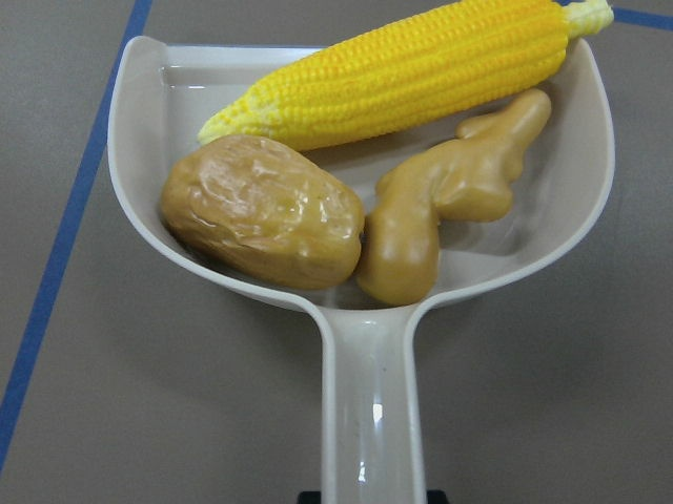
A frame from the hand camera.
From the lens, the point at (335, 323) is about 16.9 centimeters away.
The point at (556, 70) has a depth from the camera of 23.8 centimeters.
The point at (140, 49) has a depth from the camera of 24.0 centimeters.
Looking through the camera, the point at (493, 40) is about 22.1 centimeters away.
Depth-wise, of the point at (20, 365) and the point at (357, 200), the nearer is the point at (357, 200).
